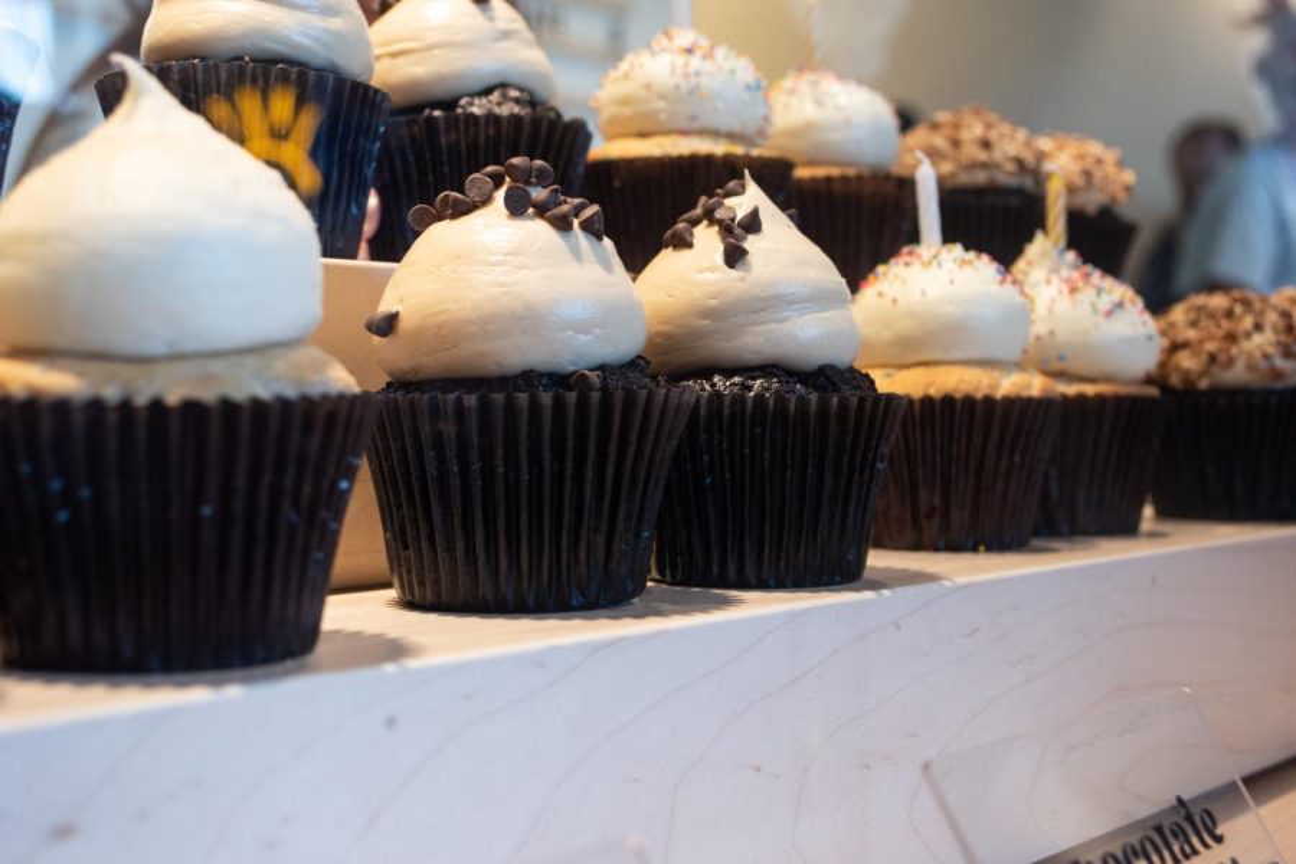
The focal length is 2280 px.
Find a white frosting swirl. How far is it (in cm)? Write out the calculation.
Position in the image: (509, 301)
Edge pixels: (379, 307), (632, 295)
Span in the image = sqrt((632 - 379)^2 + (307 - 295)^2) = 253 px
Real span ≈ 5.4 cm
Depth = focal length * real span / span in the image = 2280 * 5.4 / 253 = 48.7 cm
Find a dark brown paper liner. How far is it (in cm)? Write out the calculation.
Position in the image: (524, 494)
Edge pixels: (380, 514), (666, 474)
Span in the image = sqrt((666 - 380)^2 + (514 - 474)^2) = 289 px
Real span ≈ 6.2 cm
Depth = focal length * real span / span in the image = 2280 * 6.2 / 289 = 48.9 cm
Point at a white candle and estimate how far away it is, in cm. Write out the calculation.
Position in the image: (928, 202)
Edge pixels: (923, 153), (932, 245)
Span in the image = sqrt((932 - 923)^2 + (245 - 153)^2) = 92 px
Real span ≈ 2.6 cm
Depth = focal length * real span / span in the image = 2280 * 2.6 / 92 = 64.4 cm
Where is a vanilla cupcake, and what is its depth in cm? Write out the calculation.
Position in the image: (519, 408)
Edge pixels: (506, 166), (527, 611)
Span in the image = sqrt((527 - 506)^2 + (611 - 166)^2) = 445 px
Real span ≈ 9.6 cm
Depth = focal length * real span / span in the image = 2280 * 9.6 / 445 = 49.2 cm
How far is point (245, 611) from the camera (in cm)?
41.9
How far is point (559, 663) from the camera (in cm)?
44.0
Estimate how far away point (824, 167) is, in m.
0.758
